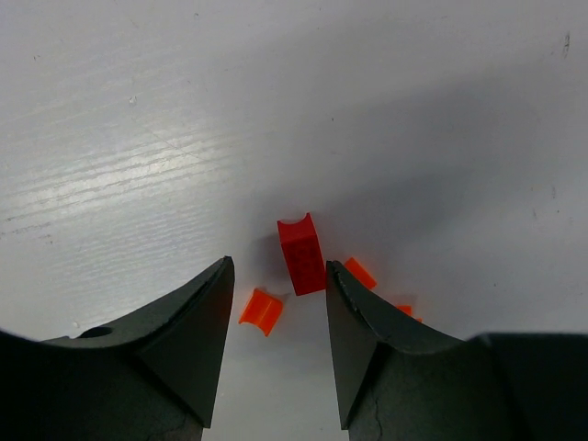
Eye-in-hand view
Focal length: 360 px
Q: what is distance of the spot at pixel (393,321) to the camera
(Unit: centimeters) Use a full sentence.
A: The spot at pixel (393,321) is at a depth of 8.4 cm.
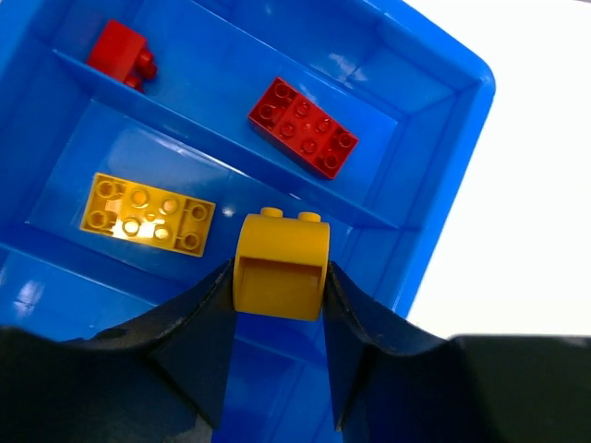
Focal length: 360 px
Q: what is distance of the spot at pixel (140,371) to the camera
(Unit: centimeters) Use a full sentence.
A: The spot at pixel (140,371) is at a depth of 5.6 cm.
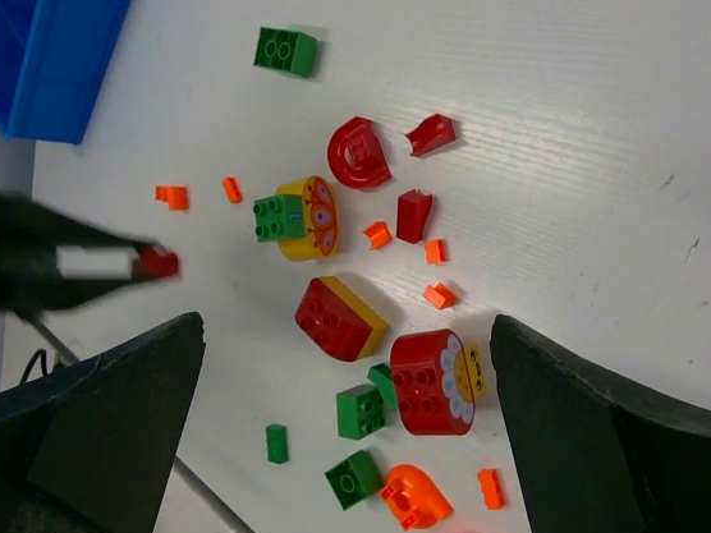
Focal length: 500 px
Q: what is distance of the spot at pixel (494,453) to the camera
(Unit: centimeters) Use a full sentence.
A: The spot at pixel (494,453) is at a depth of 32.6 cm.
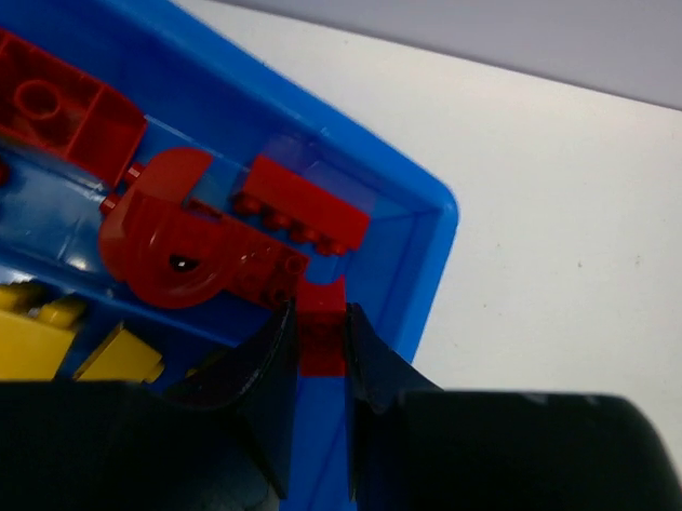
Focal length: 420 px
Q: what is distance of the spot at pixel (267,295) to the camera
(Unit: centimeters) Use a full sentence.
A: The spot at pixel (267,295) is at a depth of 20.0 cm.
